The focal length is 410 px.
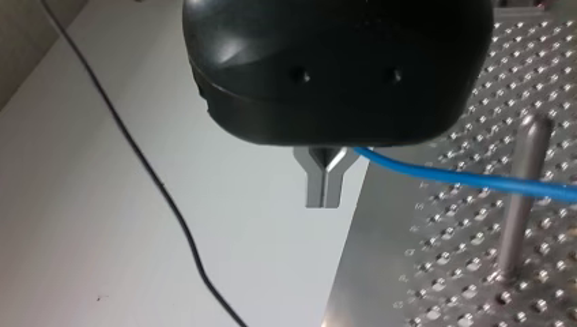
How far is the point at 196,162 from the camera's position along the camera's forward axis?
1433 mm

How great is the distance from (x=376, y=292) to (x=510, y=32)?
281mm

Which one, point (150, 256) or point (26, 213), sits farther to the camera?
point (26, 213)

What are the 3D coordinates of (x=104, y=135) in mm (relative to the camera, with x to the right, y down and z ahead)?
(-760, -164, 1668)

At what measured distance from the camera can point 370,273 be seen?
1.003ft

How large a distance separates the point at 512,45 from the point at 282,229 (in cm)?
88.1

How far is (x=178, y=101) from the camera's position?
164.7 centimetres

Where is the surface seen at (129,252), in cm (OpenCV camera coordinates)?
(-50.9, 23.8, 129.5)

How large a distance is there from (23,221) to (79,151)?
0.325 m

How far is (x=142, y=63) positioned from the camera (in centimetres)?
188.4

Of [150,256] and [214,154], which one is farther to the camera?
[214,154]

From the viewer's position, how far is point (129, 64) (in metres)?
1.909

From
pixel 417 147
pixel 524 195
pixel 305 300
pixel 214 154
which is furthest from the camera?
pixel 214 154

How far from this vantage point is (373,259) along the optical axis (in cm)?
31.1

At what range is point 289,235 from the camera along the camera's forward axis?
1169 millimetres

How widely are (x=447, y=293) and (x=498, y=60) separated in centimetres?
22.5

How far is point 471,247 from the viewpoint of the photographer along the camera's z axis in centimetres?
29.4
